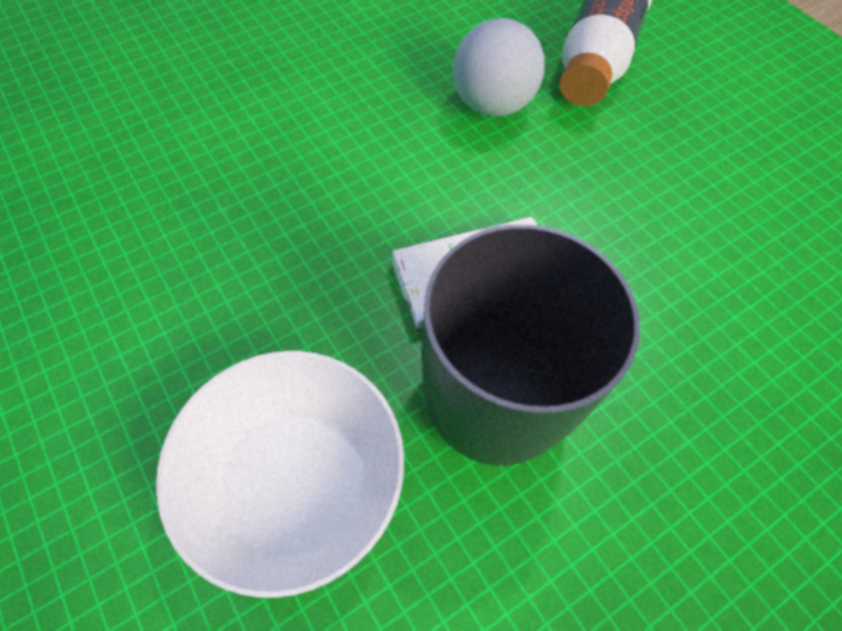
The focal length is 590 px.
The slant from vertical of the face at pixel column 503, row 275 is 1 deg.
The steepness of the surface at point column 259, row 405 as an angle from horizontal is 61 deg.
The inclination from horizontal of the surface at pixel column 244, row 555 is 61 deg.
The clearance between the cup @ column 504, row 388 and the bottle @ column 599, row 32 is 173 mm.
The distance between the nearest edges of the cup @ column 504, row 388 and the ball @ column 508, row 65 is 142 mm.
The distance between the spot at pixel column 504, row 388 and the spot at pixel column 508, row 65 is 190 mm.
